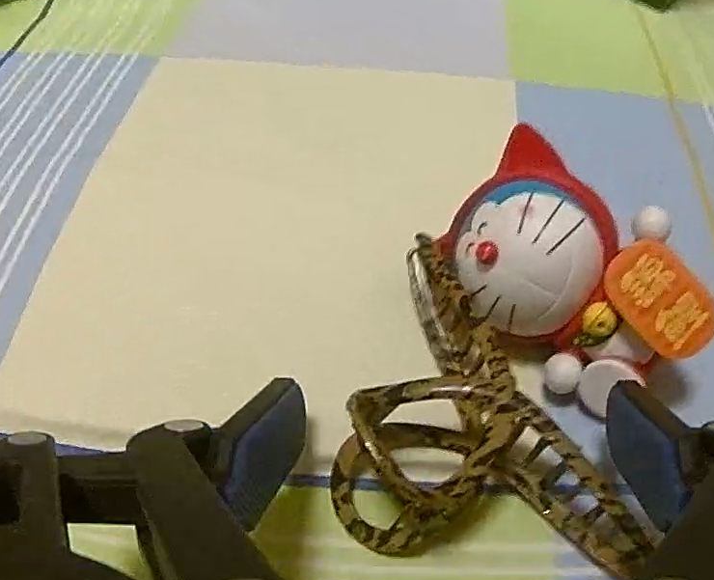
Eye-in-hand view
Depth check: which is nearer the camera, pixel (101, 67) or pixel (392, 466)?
That's pixel (392, 466).
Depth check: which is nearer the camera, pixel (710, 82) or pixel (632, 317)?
That's pixel (632, 317).
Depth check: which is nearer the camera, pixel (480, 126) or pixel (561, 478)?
That's pixel (561, 478).
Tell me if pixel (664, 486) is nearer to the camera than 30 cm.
yes
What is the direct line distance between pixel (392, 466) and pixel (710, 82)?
Looks like 24.4 cm.
